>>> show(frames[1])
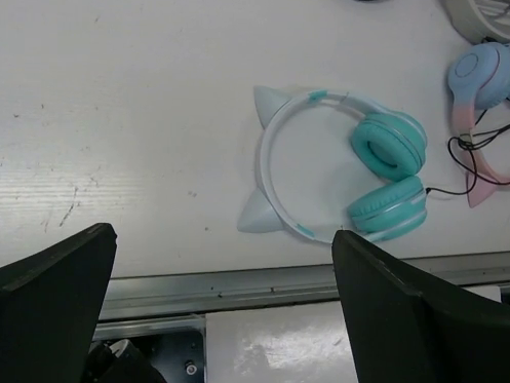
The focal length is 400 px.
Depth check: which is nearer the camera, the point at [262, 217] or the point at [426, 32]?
The point at [262, 217], I think.
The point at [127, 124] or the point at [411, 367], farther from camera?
The point at [127, 124] is further away.
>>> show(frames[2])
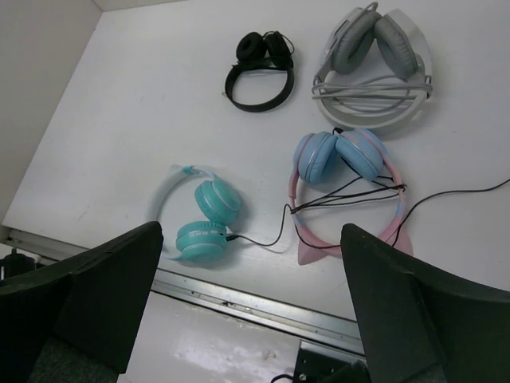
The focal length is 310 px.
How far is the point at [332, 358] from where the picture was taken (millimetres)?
444 mm from the camera.
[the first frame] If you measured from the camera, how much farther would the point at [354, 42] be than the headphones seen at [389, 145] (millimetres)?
by 83 mm
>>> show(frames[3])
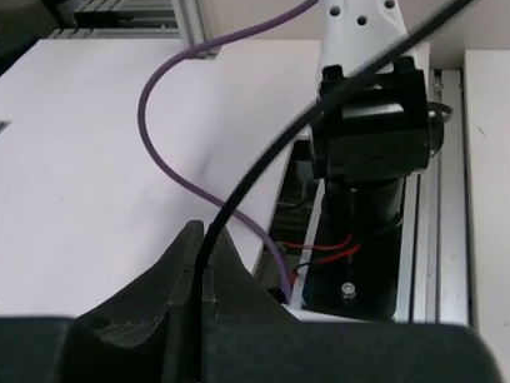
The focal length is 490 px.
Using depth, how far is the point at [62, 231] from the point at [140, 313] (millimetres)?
It's about 432 mm.
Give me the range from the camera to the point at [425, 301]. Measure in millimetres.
Close to 383 mm.
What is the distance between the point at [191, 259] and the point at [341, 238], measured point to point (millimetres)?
About 325 mm apart.
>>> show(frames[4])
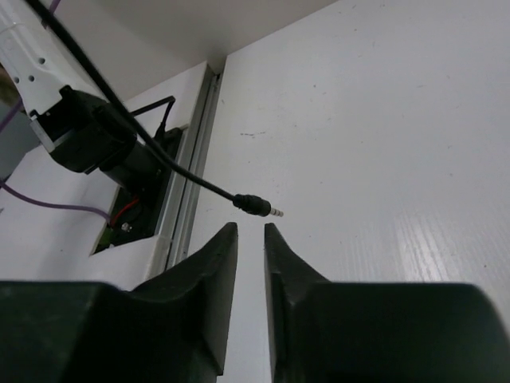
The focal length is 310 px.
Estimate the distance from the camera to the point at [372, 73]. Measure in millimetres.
About 372 mm from the camera.
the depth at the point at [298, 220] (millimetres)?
That's 295 mm.
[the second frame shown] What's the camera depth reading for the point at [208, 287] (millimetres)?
Depth: 547 mm.
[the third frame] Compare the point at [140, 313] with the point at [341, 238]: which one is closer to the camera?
Going with the point at [140, 313].
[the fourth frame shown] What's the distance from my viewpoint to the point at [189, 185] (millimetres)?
The point at [189, 185] sits about 419 mm away.
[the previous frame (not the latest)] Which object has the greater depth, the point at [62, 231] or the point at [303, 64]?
It's the point at [303, 64].
